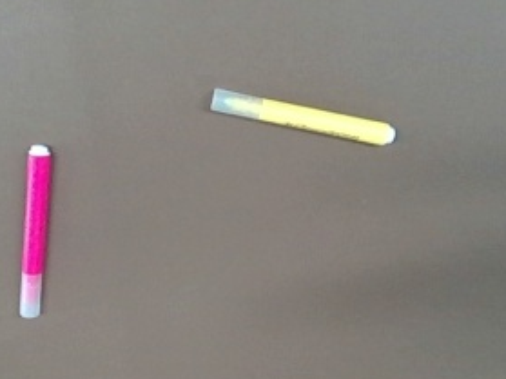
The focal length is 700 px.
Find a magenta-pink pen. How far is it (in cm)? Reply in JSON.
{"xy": [35, 223], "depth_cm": 52.8}
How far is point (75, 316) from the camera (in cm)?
55.5
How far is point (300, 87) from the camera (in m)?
0.500
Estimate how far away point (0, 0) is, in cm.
48.9
